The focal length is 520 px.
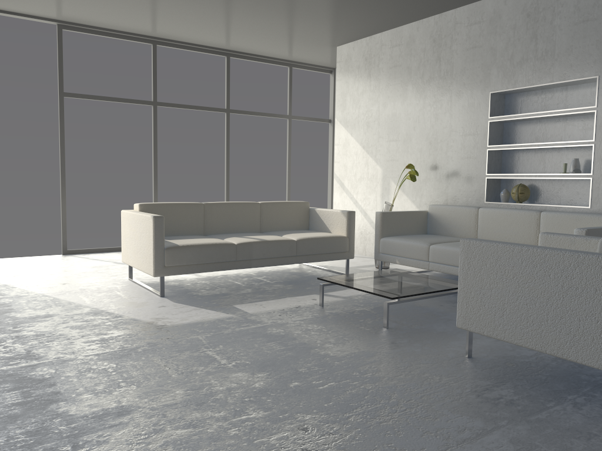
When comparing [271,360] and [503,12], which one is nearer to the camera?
[271,360]

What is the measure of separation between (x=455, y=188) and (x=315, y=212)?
4.48ft

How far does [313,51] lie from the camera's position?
21.7ft

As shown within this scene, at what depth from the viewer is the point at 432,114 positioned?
17.0ft

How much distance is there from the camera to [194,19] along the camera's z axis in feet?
17.6

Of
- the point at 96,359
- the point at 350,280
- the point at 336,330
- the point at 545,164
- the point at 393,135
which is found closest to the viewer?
the point at 96,359

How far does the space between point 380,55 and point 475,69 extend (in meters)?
1.31

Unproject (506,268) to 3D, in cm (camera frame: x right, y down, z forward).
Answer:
(90, 19, 230)

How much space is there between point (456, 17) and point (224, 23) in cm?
235

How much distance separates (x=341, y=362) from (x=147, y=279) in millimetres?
2458

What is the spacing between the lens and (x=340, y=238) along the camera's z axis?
4.66 m

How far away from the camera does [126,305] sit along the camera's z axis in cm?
351

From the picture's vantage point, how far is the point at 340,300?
3.75 metres

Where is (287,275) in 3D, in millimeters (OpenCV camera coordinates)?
(-125, 455, 4714)

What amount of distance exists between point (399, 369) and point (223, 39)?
192 inches

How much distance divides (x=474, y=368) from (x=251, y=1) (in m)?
3.84

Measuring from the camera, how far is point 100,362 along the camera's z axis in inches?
95.2

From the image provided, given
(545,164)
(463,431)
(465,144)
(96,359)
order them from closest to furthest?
1. (463,431)
2. (96,359)
3. (545,164)
4. (465,144)

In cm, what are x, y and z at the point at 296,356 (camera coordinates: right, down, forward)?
(-2, 64, 254)

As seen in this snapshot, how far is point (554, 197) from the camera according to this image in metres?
4.40

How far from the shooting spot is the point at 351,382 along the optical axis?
2227mm

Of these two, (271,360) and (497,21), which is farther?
(497,21)

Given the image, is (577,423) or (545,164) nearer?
(577,423)
